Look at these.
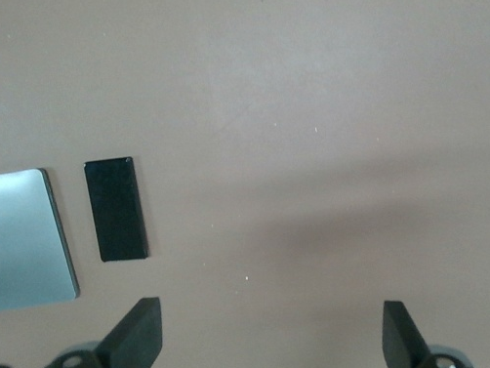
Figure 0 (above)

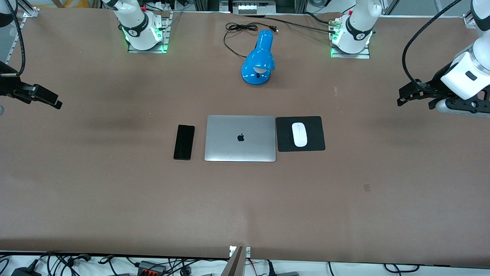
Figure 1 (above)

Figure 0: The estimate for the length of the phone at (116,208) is 6 inches.
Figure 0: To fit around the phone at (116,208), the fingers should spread 3 inches.
